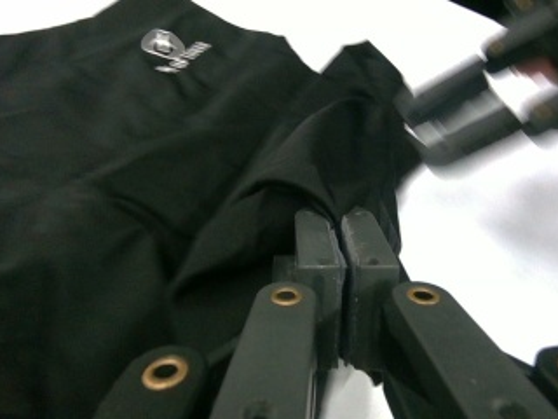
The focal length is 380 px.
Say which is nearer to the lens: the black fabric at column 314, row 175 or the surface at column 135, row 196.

the black fabric at column 314, row 175

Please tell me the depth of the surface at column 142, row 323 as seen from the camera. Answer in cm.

13.4 cm

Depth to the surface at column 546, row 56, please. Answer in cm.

15.8 cm

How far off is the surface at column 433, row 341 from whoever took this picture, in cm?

5.6 cm

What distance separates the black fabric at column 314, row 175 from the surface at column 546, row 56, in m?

0.124 m

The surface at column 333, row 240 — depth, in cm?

9.2 cm

